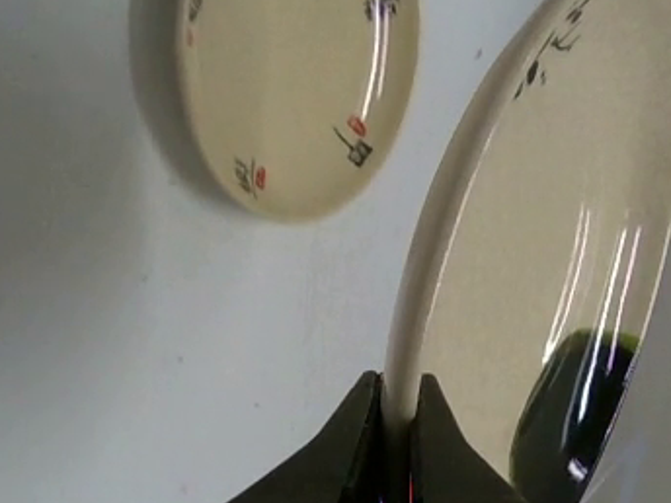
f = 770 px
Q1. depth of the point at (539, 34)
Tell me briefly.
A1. Its depth is about 13.3 cm.

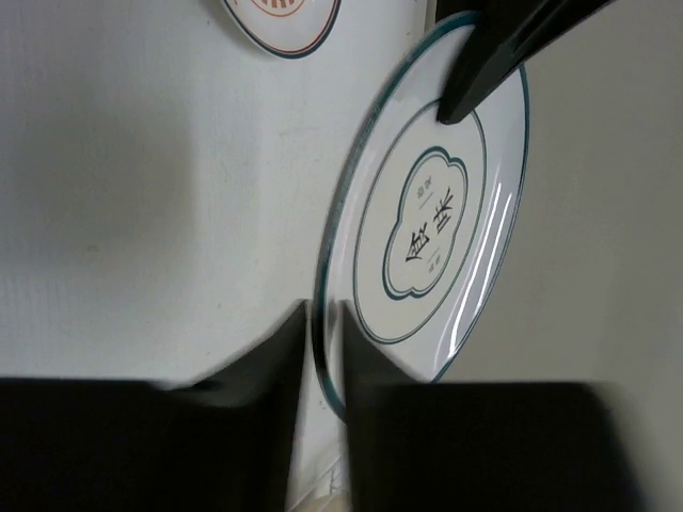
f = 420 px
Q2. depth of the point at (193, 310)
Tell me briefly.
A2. Its depth is about 33.0 cm.

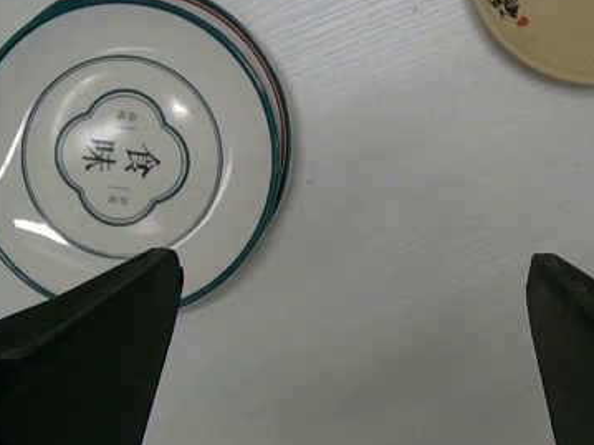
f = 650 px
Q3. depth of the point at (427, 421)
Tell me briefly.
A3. Its depth is about 38.9 cm.

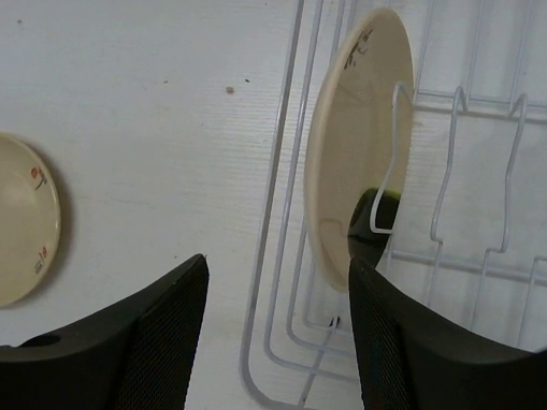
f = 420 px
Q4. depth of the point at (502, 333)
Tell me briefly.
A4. Its depth is about 28.3 cm.

